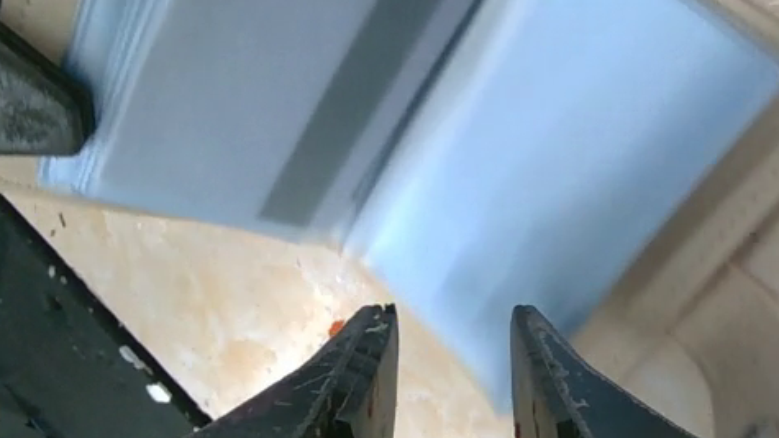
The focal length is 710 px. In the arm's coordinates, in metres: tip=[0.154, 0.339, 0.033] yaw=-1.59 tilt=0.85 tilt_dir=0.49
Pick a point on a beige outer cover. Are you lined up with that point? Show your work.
Beige outer cover: pixel (683, 307)
Going straight down, the gripper lands at: (478, 304)
Offset right in the picture: about 0.044 m
Offset up in the picture: about 0.003 m
Picture right, in the arm's axes = (cos(yaw), sin(yaw)) = (cos(-1.59), sin(-1.59)) = (-0.019, -1.000)
Picture up, in the arm's axes = (-sin(yaw), cos(yaw)) = (1.000, -0.019)
Move = offset right * picture right + offset up * picture up = 0.044 * (-0.019, -1.000) + 0.003 * (1.000, -0.019) = (0.002, -0.044) m
Goal = tip + move = (0.154, 0.339) + (0.002, -0.044) = (0.156, 0.295) m
Distance to move = sqrt(0.002^2 + (-0.044)^2) = 0.044 m
Lined up (within 0.02 m)? 0.044 >= 0.02, so no
